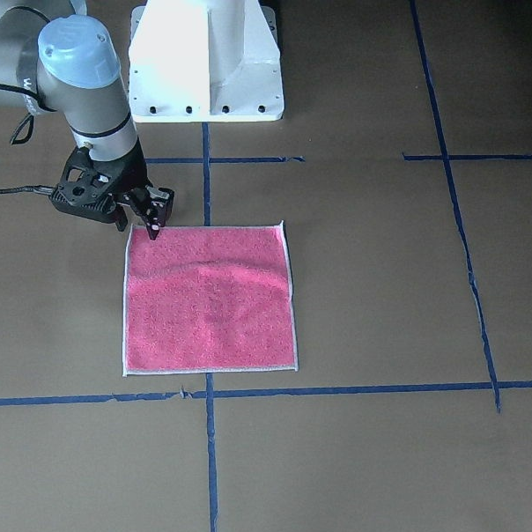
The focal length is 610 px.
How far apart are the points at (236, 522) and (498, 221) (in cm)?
62.1
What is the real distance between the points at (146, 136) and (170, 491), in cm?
57.9
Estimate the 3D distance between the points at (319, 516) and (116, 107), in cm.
55.4
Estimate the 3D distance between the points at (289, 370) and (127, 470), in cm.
25.6
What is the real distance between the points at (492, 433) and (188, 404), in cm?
41.8
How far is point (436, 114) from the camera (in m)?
1.061
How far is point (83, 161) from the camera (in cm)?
74.4
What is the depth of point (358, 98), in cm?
107.0
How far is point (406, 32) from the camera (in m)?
1.134
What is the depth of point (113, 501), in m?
0.773
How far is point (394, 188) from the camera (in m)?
0.988
